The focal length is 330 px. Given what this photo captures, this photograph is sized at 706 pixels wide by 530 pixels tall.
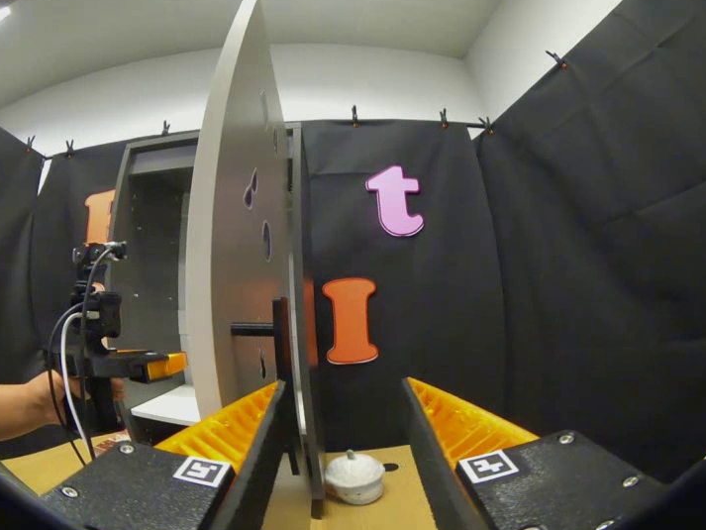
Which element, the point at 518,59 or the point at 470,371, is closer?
the point at 470,371

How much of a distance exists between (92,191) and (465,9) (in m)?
2.00

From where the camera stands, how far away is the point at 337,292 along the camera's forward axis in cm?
73.8

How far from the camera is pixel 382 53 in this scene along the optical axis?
141.7 cm

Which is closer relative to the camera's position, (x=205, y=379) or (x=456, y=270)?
(x=205, y=379)

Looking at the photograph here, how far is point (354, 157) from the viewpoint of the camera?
792 mm

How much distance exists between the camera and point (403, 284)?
0.75 meters

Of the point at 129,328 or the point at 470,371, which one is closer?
the point at 129,328

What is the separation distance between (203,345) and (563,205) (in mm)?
754

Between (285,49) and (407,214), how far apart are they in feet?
4.71

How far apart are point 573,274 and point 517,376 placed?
32.8cm

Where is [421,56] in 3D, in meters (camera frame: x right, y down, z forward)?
(0.419, -1.358, 1.452)

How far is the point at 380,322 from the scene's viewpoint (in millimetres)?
733

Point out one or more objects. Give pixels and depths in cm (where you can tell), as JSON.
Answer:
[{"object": "door", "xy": [239, 251]}, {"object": "wooden table", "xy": [387, 528]}, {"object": "small white lidded pot", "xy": [354, 477], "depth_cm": 44.0}]

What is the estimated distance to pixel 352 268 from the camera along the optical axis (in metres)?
0.75

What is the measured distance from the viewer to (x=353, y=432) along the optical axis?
690 millimetres

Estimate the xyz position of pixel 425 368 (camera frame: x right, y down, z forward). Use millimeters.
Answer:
(175, 284, 722)

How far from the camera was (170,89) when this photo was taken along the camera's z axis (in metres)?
1.23
